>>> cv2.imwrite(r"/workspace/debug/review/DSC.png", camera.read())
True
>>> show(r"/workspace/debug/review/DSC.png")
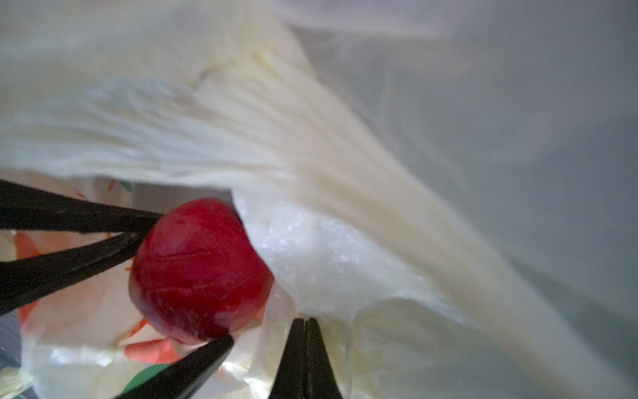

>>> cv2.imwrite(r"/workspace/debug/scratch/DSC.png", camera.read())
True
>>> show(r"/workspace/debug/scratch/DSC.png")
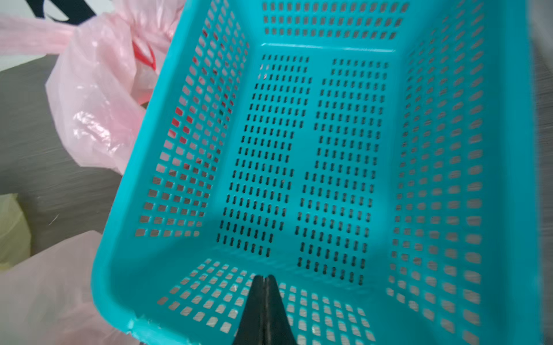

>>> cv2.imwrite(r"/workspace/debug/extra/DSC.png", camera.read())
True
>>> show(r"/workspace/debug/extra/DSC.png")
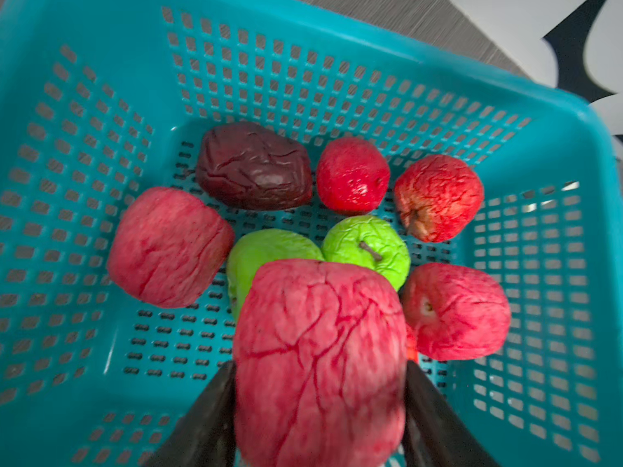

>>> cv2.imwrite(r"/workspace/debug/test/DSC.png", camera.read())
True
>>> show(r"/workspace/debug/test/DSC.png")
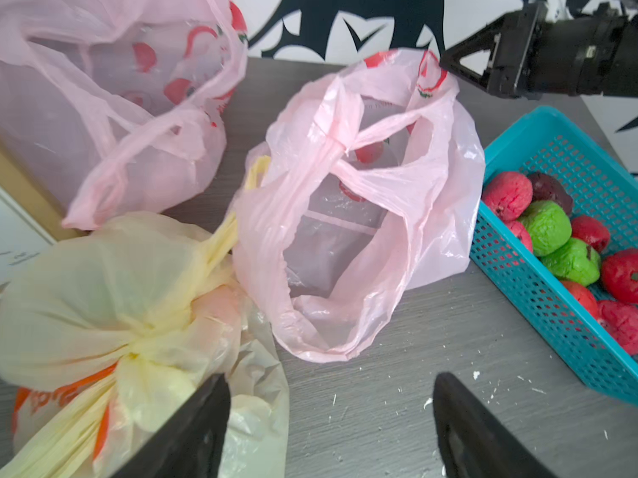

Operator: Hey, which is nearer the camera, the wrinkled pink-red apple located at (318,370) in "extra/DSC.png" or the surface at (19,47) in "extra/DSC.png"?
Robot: the wrinkled pink-red apple located at (318,370) in "extra/DSC.png"
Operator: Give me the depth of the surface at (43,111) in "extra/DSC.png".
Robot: 5.1 inches
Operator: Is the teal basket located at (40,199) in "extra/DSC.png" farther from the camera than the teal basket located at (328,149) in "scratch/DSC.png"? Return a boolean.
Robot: false
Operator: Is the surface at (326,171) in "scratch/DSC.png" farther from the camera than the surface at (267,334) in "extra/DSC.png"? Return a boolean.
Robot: true
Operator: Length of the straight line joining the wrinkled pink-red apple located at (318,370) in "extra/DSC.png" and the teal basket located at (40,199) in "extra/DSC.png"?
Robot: 6.3 inches
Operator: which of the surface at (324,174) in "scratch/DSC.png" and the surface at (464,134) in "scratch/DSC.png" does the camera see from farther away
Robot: the surface at (324,174) in "scratch/DSC.png"
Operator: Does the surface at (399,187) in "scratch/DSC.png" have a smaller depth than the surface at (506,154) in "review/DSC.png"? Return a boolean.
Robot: false
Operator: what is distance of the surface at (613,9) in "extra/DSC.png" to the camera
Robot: 11.9 inches
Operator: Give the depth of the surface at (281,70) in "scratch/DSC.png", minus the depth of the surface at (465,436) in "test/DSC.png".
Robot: 7.7 inches
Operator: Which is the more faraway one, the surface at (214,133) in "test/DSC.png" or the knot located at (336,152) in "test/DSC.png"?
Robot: the surface at (214,133) in "test/DSC.png"
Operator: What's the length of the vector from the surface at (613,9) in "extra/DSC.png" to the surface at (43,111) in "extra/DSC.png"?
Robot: 21.0 inches
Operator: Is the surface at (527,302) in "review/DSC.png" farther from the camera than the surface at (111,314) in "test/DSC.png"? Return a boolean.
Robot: false
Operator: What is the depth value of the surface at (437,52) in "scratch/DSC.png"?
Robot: 7.2 inches
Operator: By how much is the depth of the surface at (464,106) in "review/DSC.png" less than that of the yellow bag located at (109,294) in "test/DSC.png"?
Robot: 3.6 inches
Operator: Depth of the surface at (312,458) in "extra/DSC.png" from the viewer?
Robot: 2.7 inches
